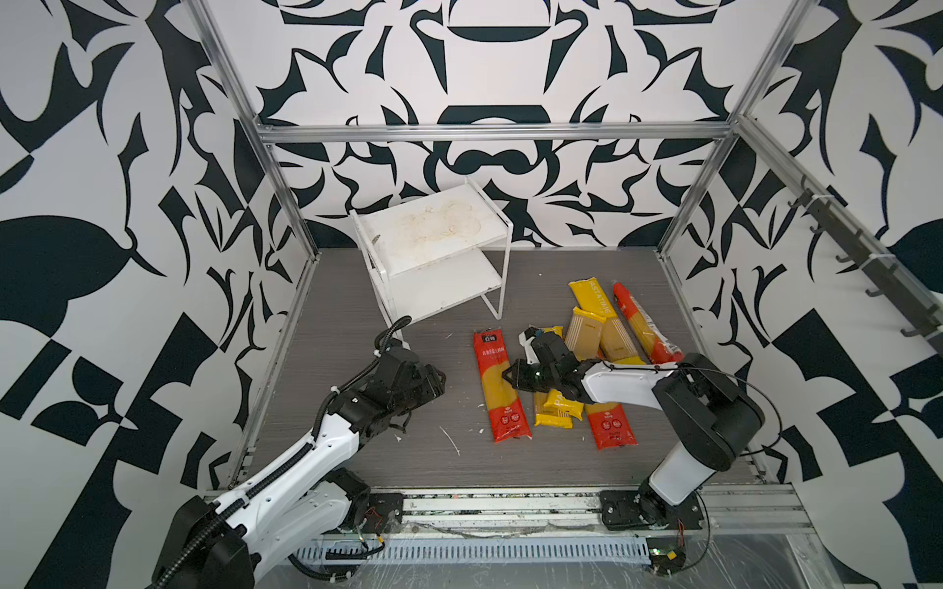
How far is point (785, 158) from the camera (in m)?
0.795
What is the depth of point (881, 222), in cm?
61.8
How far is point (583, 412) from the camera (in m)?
0.866
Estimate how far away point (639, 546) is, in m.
0.721
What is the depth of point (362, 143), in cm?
99.5
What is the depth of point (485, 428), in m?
0.865
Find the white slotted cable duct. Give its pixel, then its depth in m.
(436, 548), 0.721 m
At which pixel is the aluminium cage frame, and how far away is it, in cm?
(915, 287), 56.0 cm
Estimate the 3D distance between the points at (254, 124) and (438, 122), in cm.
45.7
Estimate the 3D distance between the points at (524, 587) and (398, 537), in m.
0.251
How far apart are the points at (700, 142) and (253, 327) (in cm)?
128.1
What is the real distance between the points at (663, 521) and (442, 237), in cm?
69.4
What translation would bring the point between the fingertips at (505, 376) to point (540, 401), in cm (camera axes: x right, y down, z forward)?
7.8, 4.7, -4.8
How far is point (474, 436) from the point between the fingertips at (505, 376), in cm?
16.0
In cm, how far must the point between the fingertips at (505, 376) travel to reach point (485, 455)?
19.0
